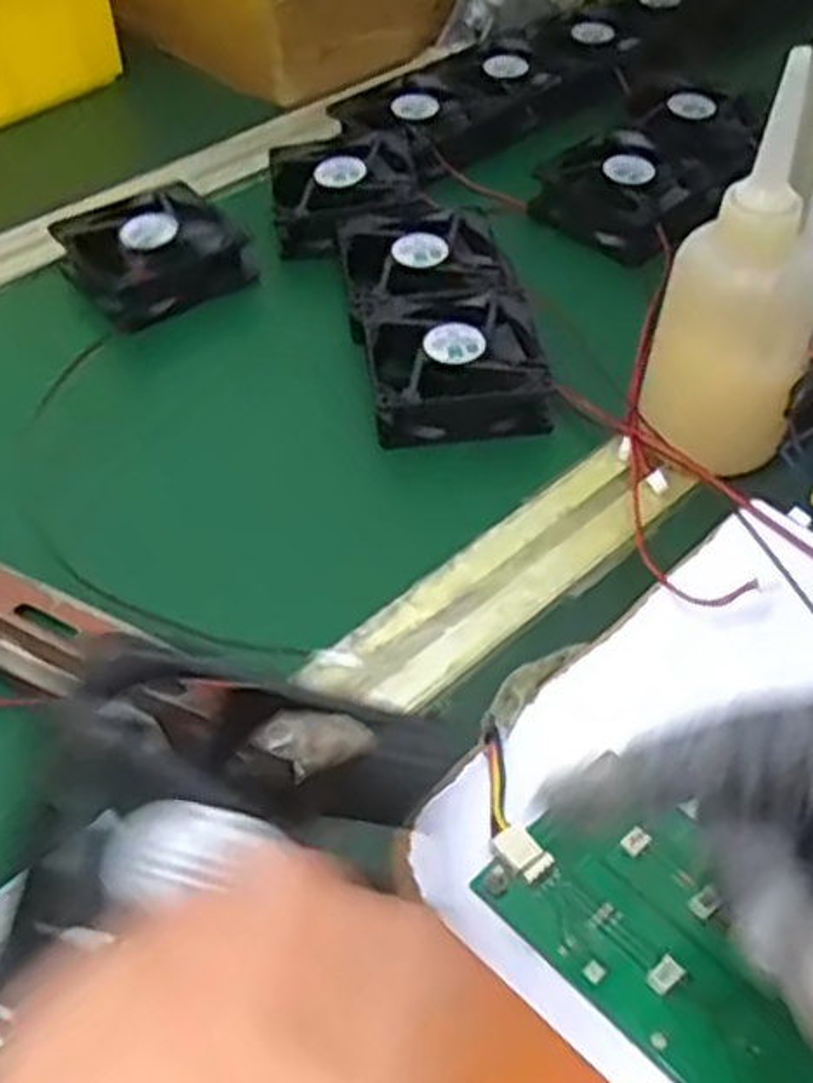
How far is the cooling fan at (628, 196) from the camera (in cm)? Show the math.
Endpoints: (551, 160), (691, 231)
Actual size ≈ 8.9 cm
Apparent size = √((691 − 551)² + (231 − 160)²) = 157 px
Focal length ≈ 1060 px
Depth = focal length × actual size / apparent size = 1060 × 8.9 / 157 = 60.1 cm
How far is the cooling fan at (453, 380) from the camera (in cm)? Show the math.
Endpoints: (366, 367), (549, 368)
Actual size ≈ 8.5 cm
Apparent size = √((549 − 366)² + (368 − 367)²) = 183 px
Depth = focal length × actual size / apparent size = 1060 × 8.5 / 183 = 49.2 cm
